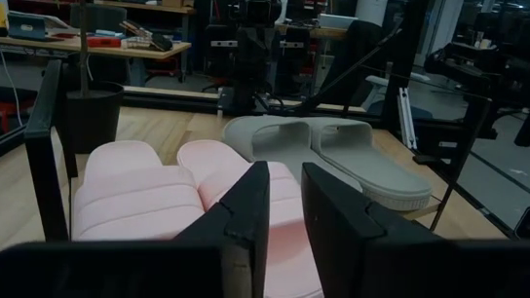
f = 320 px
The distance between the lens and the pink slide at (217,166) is 0.35 meters.
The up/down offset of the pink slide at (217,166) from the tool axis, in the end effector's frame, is 0.10 meters down.
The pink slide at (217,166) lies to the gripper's left.
